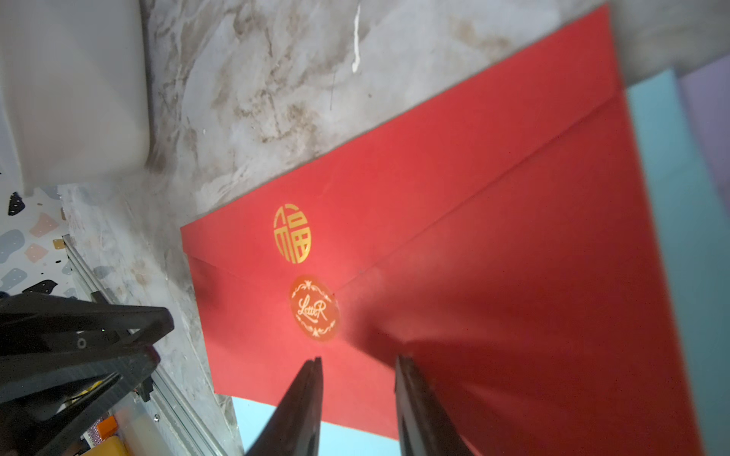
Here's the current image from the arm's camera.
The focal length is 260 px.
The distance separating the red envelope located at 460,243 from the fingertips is 5.8 cm.
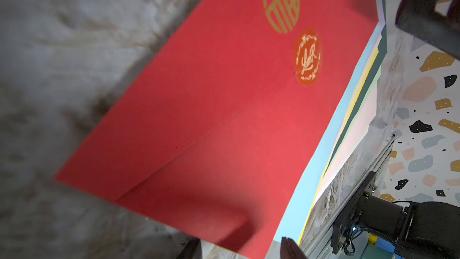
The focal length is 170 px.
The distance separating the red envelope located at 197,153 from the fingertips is 5.7 cm.
